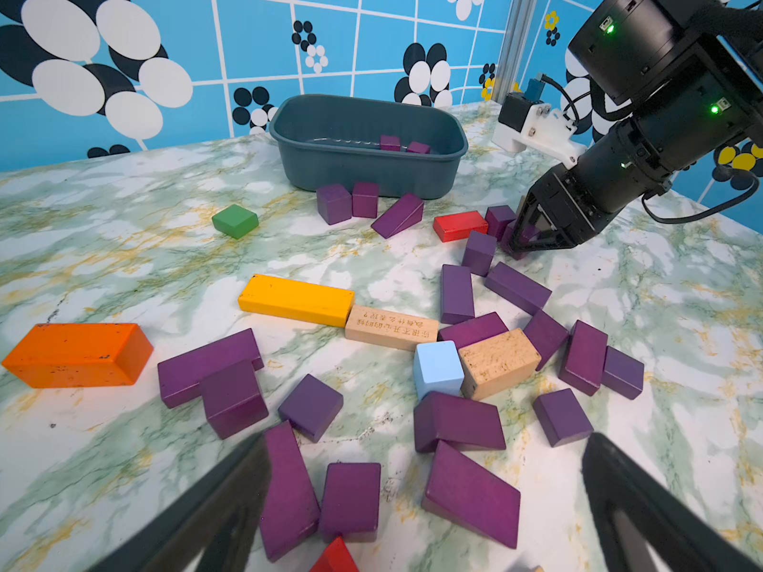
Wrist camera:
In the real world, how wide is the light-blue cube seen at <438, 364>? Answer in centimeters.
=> 3.5
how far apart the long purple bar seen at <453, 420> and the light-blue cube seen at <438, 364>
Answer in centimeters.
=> 3.6
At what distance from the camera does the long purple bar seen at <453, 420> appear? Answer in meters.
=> 0.215
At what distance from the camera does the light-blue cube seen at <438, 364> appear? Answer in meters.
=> 0.230
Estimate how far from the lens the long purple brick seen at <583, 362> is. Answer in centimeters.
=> 26.6
